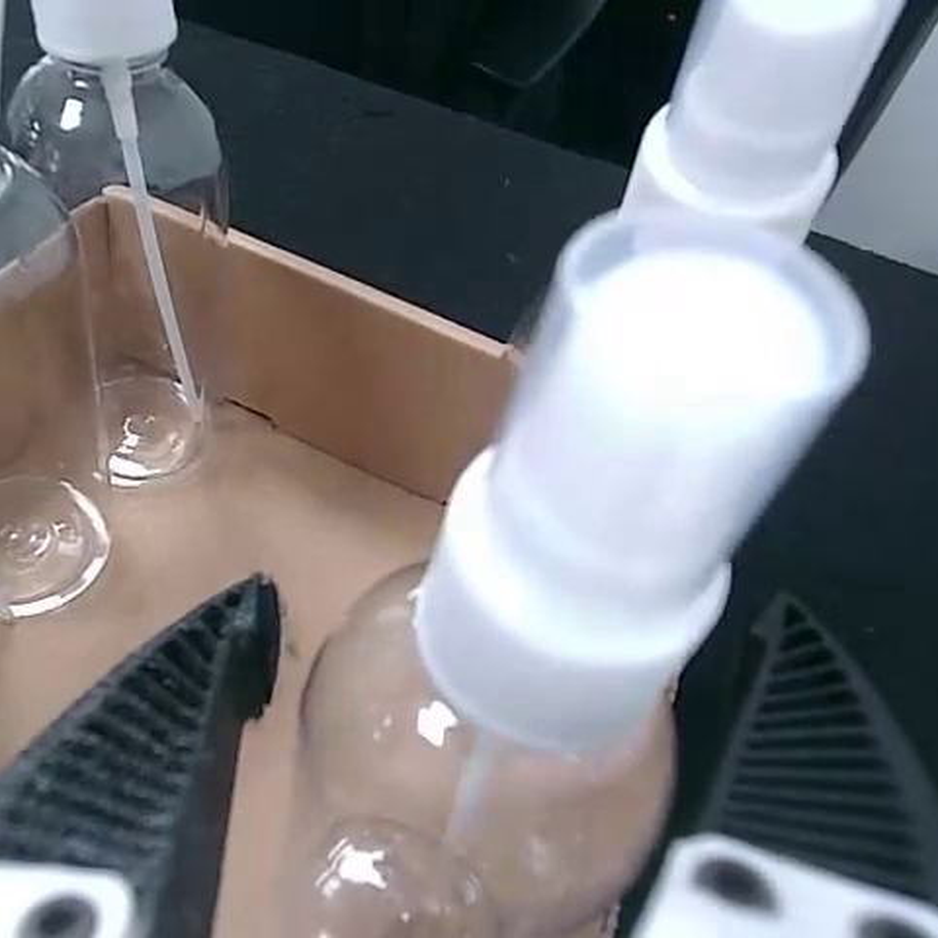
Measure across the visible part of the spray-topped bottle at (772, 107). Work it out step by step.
Real span: about 1.9 cm
Endpoints: (681, 74), (838, 132)
Apparent span = sqrt((838 - 681)^2 + (132 - 74)^2) = 167 px
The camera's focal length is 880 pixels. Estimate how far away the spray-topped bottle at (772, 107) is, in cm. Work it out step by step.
Depth = focal length * real span / apparent span = 880 * 1.9 / 167 = 10.0 cm
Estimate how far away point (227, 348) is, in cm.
21.4
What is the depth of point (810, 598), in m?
0.224
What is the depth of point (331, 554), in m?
0.207
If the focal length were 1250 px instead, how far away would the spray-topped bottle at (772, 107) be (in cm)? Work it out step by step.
Depth = focal length * real span / apparent span = 1250 * 1.9 / 167 = 14.2 cm
